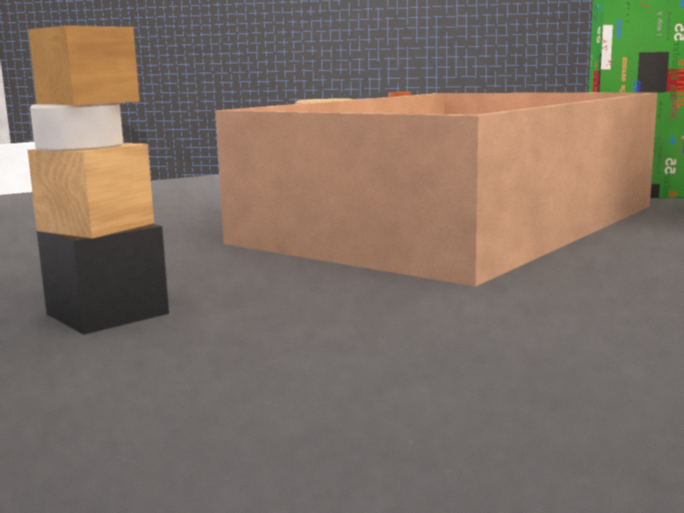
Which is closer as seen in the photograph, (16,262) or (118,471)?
(118,471)

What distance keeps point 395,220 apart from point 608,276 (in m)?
0.162

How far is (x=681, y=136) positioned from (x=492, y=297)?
47.2 centimetres

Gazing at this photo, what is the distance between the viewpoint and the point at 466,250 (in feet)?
1.839

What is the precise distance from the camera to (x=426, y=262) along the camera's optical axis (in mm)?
584

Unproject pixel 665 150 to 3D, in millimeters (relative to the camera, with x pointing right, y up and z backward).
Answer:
(364, 120, -886)

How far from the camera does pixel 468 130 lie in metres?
0.541

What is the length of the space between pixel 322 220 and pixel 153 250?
17.5cm

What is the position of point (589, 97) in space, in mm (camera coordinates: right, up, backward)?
(270, 174, -860)

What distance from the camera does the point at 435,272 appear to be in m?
0.581

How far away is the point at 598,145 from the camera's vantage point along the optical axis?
71.3cm

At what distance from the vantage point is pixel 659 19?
0.854 m

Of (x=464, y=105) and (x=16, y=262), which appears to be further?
(x=464, y=105)

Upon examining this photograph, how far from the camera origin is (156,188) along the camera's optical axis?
3.520 feet

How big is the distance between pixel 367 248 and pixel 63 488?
1.156 feet

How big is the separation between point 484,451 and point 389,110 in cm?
61.3

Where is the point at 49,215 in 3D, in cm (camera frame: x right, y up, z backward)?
(-18.1, 2.5, -48.8)

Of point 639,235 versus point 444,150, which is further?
point 639,235

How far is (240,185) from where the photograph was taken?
0.691m

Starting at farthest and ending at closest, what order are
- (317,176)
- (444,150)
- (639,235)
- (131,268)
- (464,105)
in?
(464,105)
(639,235)
(317,176)
(444,150)
(131,268)

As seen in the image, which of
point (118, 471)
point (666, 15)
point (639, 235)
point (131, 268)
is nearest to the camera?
point (118, 471)

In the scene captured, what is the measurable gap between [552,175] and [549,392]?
302 millimetres

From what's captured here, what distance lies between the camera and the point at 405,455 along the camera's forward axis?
12.64 inches
